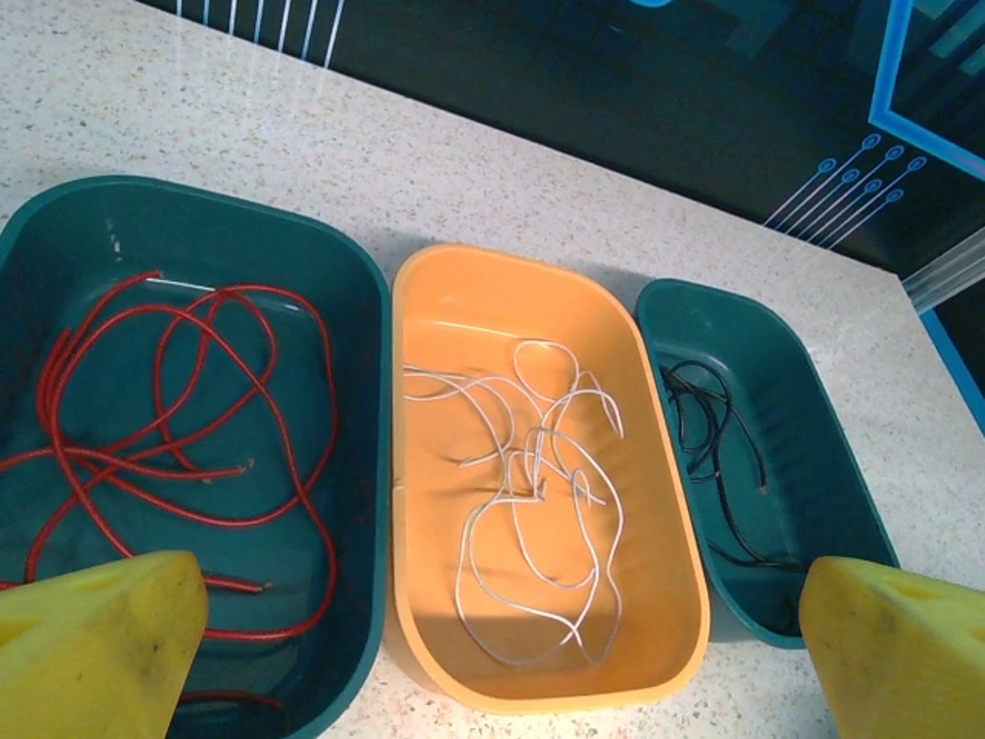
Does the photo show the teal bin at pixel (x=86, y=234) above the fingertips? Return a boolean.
True.

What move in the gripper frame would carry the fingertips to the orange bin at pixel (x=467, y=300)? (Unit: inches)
Move the gripper 0.9 in to the left, 2.5 in down and 11.5 in forward.

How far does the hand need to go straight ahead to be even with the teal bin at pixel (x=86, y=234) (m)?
0.212 m.

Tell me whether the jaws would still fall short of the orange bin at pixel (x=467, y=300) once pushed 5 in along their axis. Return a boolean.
True

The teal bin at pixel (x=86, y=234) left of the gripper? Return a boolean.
True

